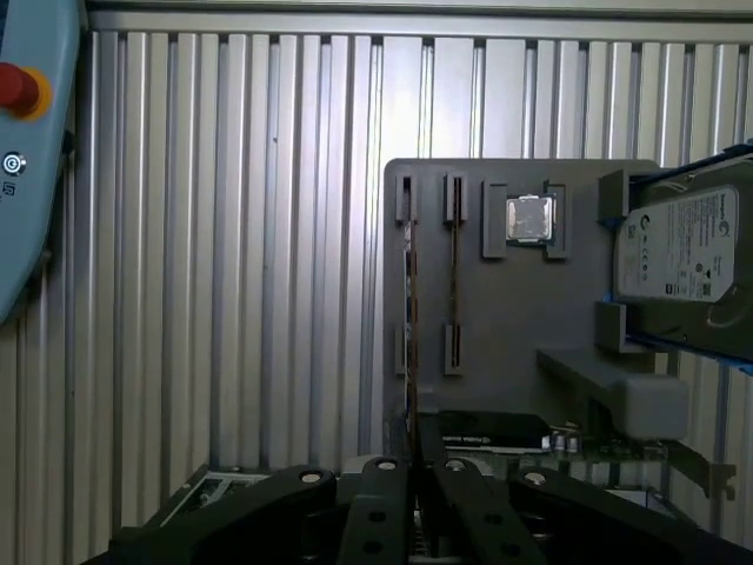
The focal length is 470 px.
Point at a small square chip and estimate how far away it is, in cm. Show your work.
Pixel: (530, 219)
Opposite edges: (530, 195), (530, 243)
Size in the image = 243 - 195 = 48 px
Real size ≈ 3.4 cm
Depth = focal length × real size / size in the image = 470 × 3.4 / 48 = 33.3 cm
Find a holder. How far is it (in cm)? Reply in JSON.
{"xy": [518, 331], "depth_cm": 35.0}
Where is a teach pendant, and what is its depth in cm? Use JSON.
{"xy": [24, 154], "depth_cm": 32.2}
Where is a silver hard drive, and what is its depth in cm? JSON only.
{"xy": [685, 250], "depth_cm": 26.3}
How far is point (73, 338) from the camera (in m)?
0.364
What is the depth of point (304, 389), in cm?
36.1
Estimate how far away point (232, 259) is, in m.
0.358
